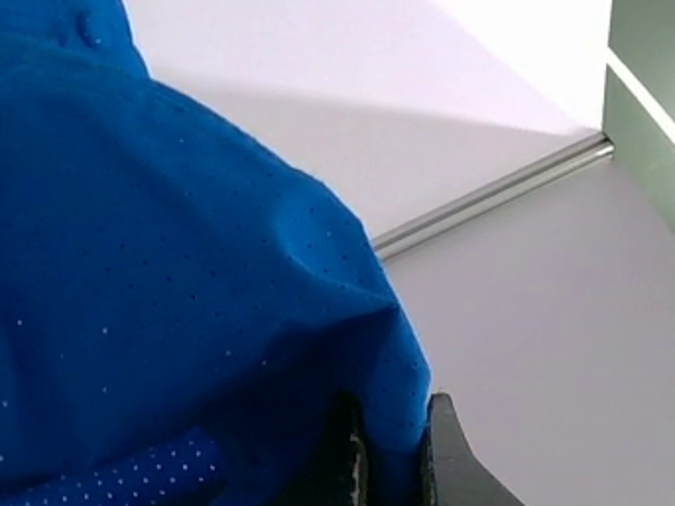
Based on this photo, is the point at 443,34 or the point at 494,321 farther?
the point at 494,321

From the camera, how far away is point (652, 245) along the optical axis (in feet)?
3.384

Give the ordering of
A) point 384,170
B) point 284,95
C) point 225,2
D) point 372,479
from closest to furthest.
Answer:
point 372,479 < point 225,2 < point 284,95 < point 384,170

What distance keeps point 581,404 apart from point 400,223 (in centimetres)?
35.7

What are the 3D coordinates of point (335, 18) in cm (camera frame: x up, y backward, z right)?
(23.2, -79.2, 0.0)

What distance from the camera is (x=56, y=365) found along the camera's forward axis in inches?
5.53

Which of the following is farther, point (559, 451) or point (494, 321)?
point (494, 321)

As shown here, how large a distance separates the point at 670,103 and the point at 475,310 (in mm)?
709

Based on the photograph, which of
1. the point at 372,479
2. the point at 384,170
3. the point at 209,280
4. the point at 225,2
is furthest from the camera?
the point at 384,170

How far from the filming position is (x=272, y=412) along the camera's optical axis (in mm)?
140

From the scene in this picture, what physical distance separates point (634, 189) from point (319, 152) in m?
0.469

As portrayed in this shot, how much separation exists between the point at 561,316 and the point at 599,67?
0.326m

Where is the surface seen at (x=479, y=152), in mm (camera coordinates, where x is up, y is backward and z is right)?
(134, -1038, 192)

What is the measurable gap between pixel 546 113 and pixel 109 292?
3.154 feet

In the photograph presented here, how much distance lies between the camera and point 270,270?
130 mm

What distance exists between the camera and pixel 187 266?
13.5 cm

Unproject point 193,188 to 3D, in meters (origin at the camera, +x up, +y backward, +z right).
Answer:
(0.011, -0.137, -0.025)

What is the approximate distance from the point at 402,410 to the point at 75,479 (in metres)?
0.063

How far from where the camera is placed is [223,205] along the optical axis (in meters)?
0.136

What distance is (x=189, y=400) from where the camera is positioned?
0.134 metres

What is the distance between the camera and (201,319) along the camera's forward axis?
13.3cm

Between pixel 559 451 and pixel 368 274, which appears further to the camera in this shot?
pixel 559 451

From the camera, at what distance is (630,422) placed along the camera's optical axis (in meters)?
0.915
